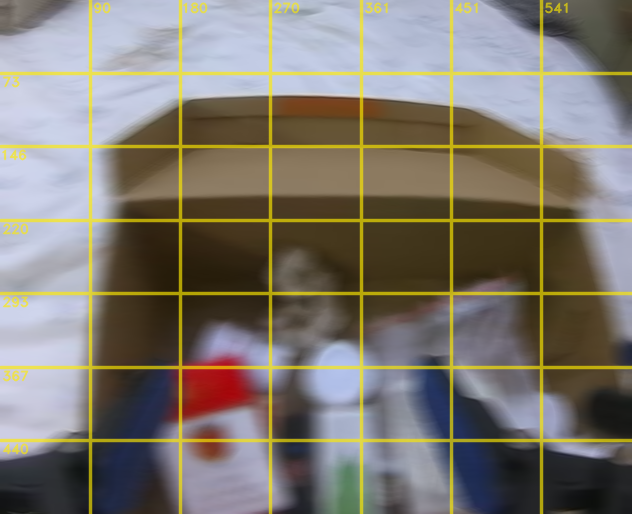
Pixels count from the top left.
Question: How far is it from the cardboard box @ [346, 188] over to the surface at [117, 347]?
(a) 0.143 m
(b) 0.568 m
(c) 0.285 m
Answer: a

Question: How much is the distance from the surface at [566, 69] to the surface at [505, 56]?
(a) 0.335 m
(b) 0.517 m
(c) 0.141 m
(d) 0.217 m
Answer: c

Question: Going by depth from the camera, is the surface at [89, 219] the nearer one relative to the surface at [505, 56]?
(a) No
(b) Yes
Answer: b

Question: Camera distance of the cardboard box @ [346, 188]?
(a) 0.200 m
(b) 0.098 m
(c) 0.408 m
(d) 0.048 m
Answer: a

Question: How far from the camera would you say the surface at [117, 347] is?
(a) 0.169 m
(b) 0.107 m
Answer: a

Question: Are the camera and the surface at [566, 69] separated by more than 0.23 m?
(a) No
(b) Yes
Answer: b

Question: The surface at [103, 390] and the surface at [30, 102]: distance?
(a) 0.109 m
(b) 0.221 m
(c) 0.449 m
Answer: c

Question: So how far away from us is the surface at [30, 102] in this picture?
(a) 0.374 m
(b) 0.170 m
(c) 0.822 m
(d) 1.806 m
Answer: a

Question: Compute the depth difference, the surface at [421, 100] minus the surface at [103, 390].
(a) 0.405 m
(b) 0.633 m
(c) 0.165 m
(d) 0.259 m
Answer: d

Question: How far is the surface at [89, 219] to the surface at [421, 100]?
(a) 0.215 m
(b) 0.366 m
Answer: b

